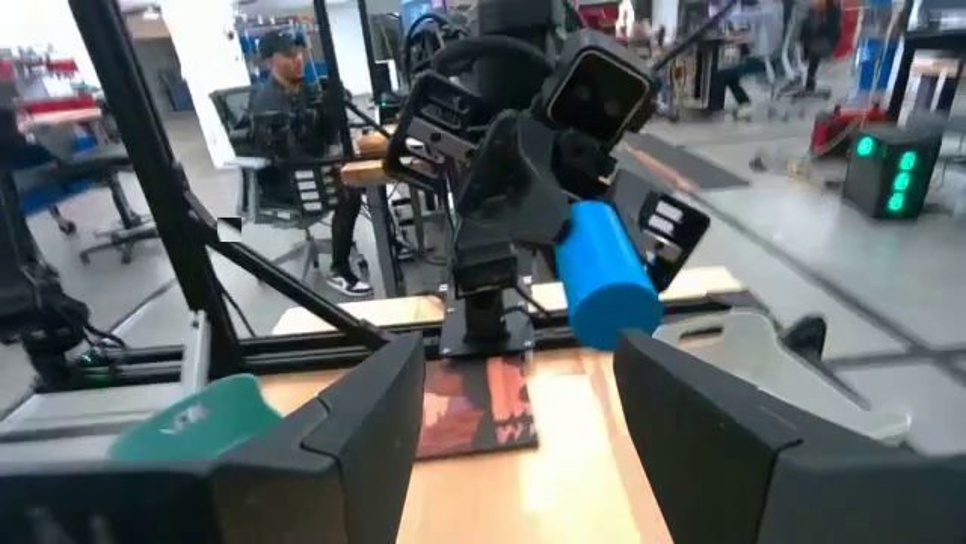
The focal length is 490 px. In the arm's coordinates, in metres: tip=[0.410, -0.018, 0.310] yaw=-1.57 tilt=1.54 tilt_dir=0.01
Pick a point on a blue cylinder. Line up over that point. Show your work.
Blue cylinder: pixel (607, 275)
Spot straight below the gripper: below the image
Error right in the image ≈ 0.030 m
Error up in the image ≈ 0.055 m
Image right, in the arm's axes = (cos(yaw), sin(yaw)) = (cos(-1.57), sin(-1.57)) = (0.001, -1.000)
Image up, in the arm's axes = (-sin(yaw), cos(yaw)) = (1.000, 0.001)
Move = error right · image right + error up · image up = 0.030 · (0.001, -1.000) + 0.055 · (1.000, 0.001) = (0.055, -0.030) m
Goal = tip + move = (0.410, -0.018) + (0.055, -0.030) = (0.465, -0.048) m
Length of the move = √(0.055² + (-0.030)²) = 0.063 m
Already lined up (within 0.02 m)? 0.063 ≥ 0.02, so no
